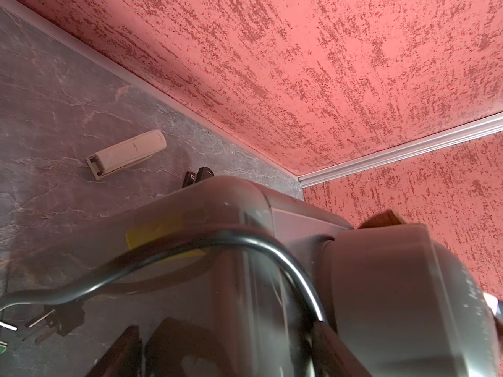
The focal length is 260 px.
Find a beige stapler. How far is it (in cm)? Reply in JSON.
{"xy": [126, 155], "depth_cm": 32.8}
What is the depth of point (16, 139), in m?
0.272
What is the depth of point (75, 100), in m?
0.332
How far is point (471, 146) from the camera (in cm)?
69.2
